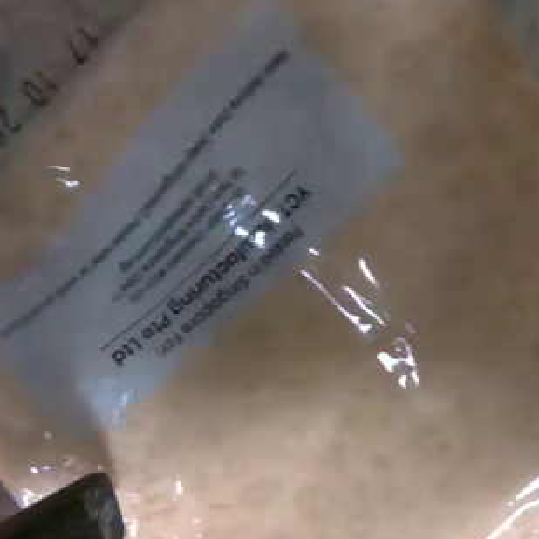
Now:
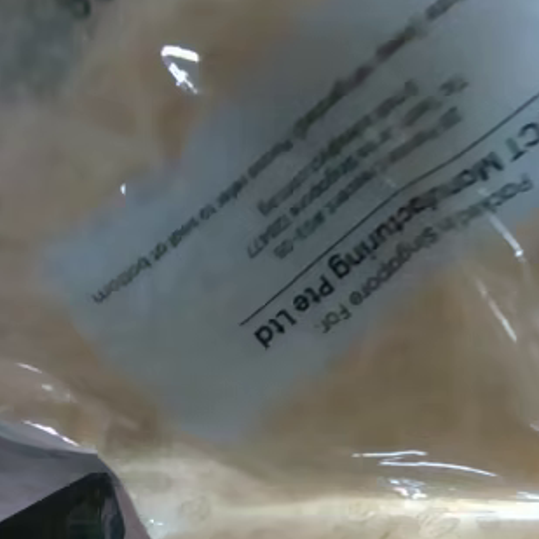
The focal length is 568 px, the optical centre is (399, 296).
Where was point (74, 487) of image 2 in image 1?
on the gripper
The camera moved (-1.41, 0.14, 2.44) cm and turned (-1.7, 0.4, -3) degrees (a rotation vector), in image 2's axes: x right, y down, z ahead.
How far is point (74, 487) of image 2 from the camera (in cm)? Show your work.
Match in image 1: it moves with the camera, so can't triangulate
Depth ≈ 8.4 cm
